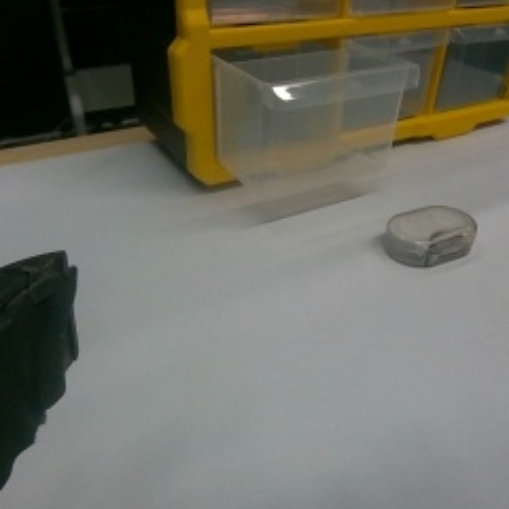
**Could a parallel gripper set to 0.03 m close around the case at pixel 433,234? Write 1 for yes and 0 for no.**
0

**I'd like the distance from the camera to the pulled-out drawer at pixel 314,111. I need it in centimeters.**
Roughly 29.5 cm from the viewpoint.

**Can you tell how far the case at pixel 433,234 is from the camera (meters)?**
Maybe 0.298 m.

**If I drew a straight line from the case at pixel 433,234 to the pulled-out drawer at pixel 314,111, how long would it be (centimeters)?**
Around 11.0 cm.

